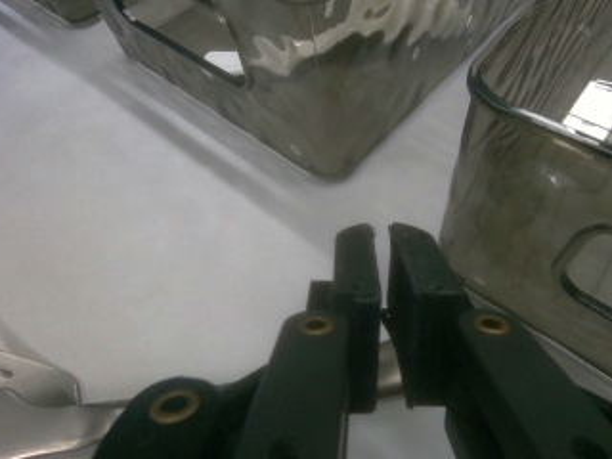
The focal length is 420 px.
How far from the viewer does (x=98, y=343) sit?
0.145 meters

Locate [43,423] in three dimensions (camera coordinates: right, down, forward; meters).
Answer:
(-0.071, 0.053, 0.120)

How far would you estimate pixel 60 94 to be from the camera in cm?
21.6

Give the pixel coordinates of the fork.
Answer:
(6,383)

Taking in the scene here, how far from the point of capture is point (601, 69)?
17.8 cm

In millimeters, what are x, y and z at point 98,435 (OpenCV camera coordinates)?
(-55, 55, 116)

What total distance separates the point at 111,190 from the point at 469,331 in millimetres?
161

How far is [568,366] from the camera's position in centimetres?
11.6

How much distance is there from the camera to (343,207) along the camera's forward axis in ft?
0.523

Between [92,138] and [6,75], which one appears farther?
[6,75]

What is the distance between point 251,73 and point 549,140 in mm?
99

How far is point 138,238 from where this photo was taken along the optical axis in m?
0.165

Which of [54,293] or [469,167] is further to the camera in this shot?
[54,293]

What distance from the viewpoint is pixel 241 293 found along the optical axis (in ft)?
0.481

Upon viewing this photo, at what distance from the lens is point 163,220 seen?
0.167m

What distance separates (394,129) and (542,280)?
0.313 feet

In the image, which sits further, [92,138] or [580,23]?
[92,138]

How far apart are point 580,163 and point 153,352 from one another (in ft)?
0.431
